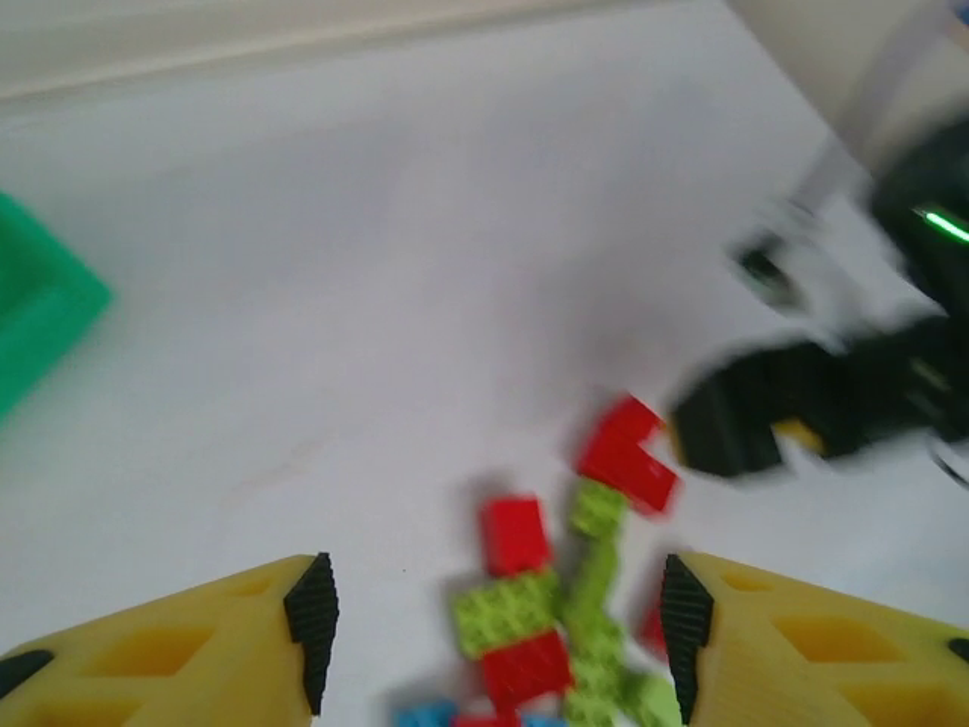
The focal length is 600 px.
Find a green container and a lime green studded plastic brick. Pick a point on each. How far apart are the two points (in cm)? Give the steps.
Green container: pixel (52, 296), depth ≈ 30.4 cm
Lime green studded plastic brick: pixel (500, 614), depth ≈ 33.2 cm
Offset across the image ≈ 29.1 cm
Depth offset = 33.2 - 30.4 = 2.8 cm
Distance = √(offset across the image² + depth offset²) = √(29.1² + 2.8²) = 29.2 cm
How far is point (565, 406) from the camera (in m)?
0.420
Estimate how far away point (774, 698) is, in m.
0.058
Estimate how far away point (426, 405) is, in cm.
39.0
